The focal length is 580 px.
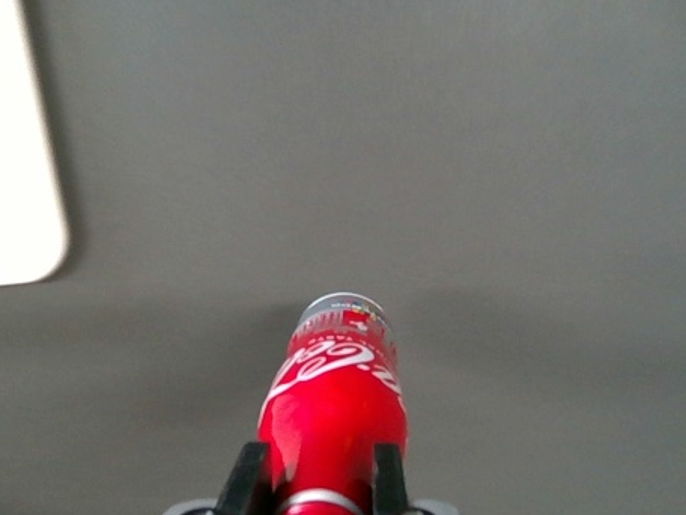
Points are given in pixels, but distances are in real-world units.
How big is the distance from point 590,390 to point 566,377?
21 mm

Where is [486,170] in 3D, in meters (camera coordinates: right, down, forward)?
(0.094, -0.057, 0.381)

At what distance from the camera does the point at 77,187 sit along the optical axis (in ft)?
1.27

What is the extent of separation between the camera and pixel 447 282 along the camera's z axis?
39.6 cm

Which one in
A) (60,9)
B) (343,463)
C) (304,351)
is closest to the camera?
(343,463)

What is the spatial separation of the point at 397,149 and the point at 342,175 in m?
0.04

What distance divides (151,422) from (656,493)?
14.89 inches

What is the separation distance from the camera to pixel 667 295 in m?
0.40

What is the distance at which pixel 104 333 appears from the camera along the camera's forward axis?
1.334 ft

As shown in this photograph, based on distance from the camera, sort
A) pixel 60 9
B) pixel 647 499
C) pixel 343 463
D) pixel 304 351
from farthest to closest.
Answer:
pixel 647 499 > pixel 60 9 > pixel 304 351 > pixel 343 463

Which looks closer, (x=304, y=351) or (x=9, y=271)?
(x=304, y=351)

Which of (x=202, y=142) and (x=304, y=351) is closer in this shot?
(x=304, y=351)

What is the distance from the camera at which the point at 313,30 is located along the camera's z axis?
36.8 cm

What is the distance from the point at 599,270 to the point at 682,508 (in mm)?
198

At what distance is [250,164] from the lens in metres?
0.38

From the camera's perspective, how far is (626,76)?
0.37 meters

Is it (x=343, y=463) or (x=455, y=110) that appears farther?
(x=455, y=110)

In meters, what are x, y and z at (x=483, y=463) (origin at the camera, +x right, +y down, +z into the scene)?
(0.104, 0.151, 0.420)

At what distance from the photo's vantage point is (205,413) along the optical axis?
41.7 cm

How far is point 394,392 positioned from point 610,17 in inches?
11.72

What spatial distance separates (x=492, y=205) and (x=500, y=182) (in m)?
0.01

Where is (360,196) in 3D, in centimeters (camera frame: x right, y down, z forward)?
(1.1, -4.0, 38.5)

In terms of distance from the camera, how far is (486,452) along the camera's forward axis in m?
0.42
